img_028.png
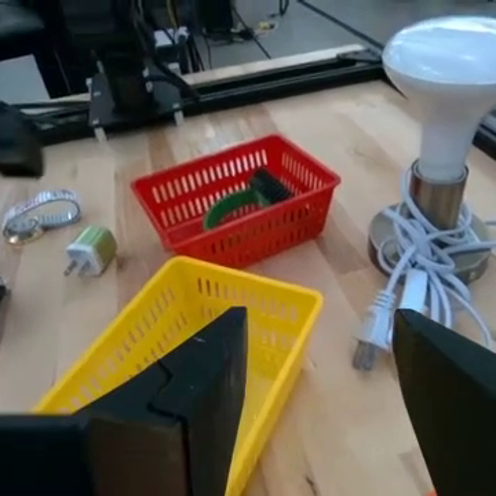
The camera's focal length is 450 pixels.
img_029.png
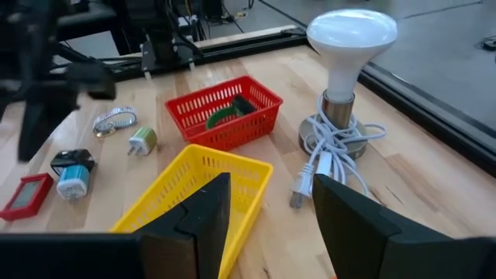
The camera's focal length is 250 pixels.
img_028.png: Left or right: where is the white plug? left
